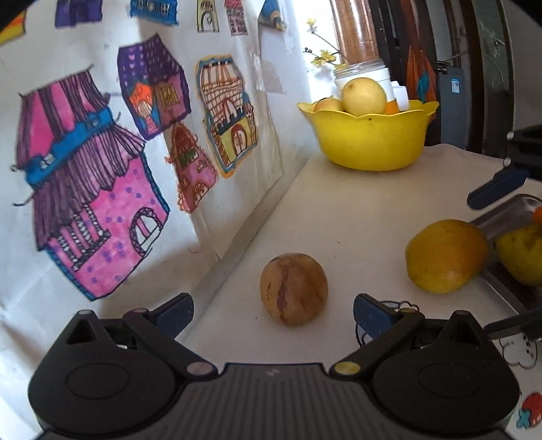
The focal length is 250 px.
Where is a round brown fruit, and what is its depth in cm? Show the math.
Location: (292, 281)
Endpoints: (293, 253), (293, 325)
Size in pixels = 325 - 253 = 72 px
True size: about 4.9 cm
Distance from the camera = focal length * true size / size in pixels = 250 * 4.9 / 72 = 17.0 cm
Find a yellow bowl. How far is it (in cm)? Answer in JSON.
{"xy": [368, 143], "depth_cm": 29.0}
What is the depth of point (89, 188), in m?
0.10
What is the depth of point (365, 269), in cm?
19.8
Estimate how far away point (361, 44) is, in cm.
33.8
